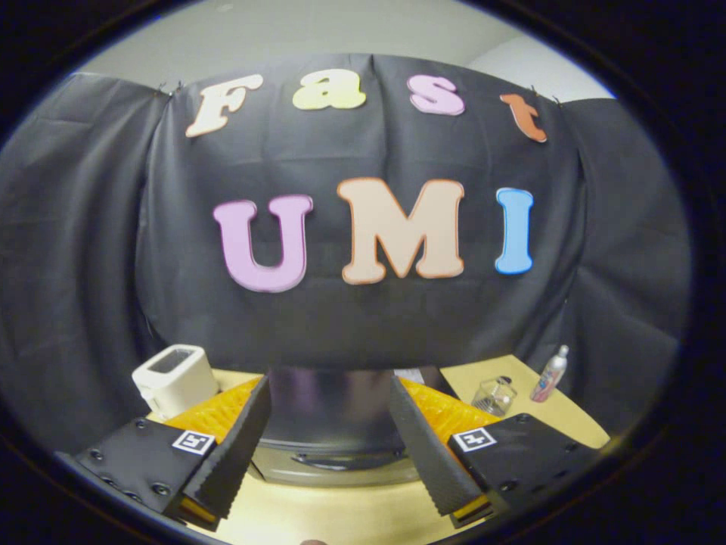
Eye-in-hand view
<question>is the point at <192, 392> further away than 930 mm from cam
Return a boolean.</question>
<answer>false</answer>
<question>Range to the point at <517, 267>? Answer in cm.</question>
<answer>73.0 cm</answer>
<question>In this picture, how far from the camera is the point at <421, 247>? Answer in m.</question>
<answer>0.687 m</answer>
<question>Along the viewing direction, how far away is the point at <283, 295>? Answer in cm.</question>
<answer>67.7 cm</answer>
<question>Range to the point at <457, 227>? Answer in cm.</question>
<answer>68.5 cm</answer>
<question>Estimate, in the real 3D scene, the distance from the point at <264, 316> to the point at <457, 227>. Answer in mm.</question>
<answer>646 mm</answer>
